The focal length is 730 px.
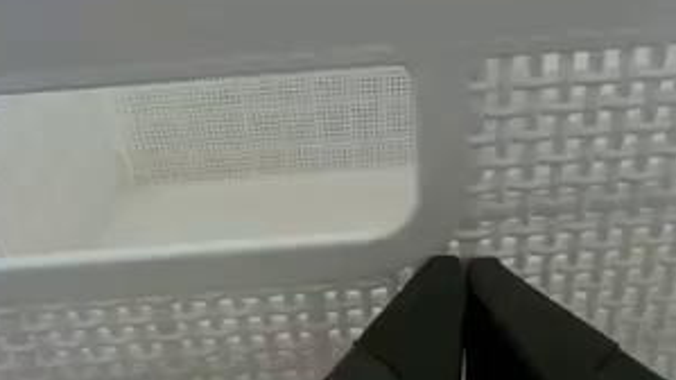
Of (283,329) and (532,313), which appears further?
(283,329)

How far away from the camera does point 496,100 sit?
10.2 centimetres

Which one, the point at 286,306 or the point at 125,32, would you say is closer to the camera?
the point at 125,32

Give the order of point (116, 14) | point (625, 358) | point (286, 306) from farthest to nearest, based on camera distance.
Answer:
point (286, 306) → point (116, 14) → point (625, 358)

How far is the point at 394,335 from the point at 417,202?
36 millimetres

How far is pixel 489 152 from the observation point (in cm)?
10.6

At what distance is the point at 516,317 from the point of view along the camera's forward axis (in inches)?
3.14

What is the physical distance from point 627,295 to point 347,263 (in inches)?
1.85

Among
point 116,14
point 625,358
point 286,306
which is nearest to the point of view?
point 625,358

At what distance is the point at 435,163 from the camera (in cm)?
10.6

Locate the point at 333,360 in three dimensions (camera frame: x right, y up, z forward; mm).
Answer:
(-1, -29, 126)

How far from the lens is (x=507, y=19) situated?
3.75 inches

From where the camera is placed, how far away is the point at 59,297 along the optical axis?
119 mm

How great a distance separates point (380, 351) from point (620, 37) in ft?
0.18

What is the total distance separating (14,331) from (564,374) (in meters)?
0.09

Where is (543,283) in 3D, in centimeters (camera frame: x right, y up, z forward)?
(3.3, -1.5, 11.8)

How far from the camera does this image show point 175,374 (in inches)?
5.04

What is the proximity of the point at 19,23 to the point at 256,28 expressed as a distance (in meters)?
0.03

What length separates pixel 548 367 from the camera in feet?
0.22

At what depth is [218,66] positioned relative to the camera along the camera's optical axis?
3.85 inches

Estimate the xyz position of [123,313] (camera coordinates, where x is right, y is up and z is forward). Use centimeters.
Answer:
(-3.5, -2.0, 12.1)

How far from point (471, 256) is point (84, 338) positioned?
0.213 ft
